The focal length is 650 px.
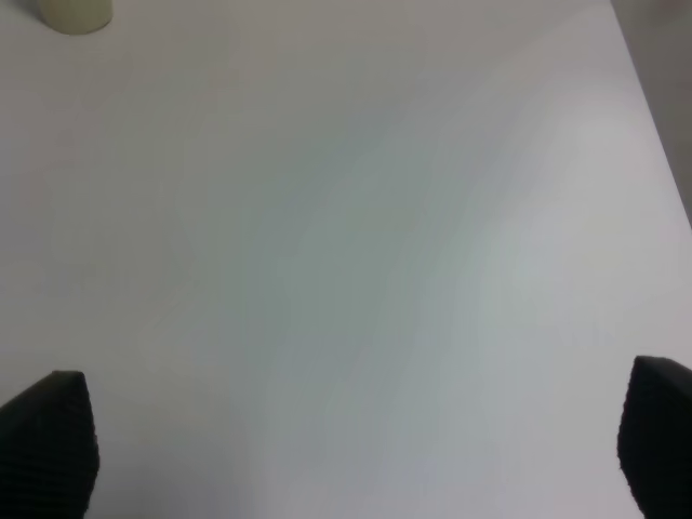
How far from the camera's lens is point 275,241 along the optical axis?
40.6 centimetres

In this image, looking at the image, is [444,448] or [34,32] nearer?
[444,448]

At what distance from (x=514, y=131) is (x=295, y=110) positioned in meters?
0.164

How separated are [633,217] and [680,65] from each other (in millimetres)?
280

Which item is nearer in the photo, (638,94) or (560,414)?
(560,414)

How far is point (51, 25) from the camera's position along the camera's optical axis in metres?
0.488

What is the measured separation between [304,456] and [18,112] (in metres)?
0.308

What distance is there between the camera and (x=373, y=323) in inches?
14.82

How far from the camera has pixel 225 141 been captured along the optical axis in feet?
1.487

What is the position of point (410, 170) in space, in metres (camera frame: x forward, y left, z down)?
(0.456, -0.047, -0.066)

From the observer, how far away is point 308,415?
1.109 feet

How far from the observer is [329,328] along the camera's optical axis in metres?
0.372

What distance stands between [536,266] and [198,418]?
226 mm

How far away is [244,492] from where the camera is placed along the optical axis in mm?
312

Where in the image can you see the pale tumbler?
(77, 12)

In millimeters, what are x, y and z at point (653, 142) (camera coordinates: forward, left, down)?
(499, -235, -92)

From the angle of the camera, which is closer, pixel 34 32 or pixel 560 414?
pixel 560 414

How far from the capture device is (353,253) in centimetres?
40.6
